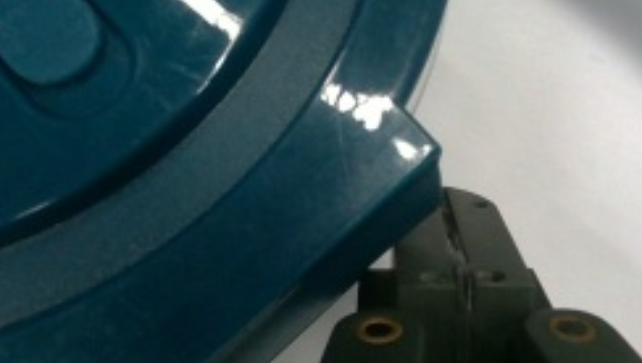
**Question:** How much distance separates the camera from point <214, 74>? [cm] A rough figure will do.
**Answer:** 7 cm.

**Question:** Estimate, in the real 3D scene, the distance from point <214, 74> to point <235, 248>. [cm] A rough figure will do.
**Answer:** 2 cm.

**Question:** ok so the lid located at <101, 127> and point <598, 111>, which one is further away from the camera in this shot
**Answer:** Point <598, 111>.

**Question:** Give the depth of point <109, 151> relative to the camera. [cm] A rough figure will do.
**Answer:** 7 cm.

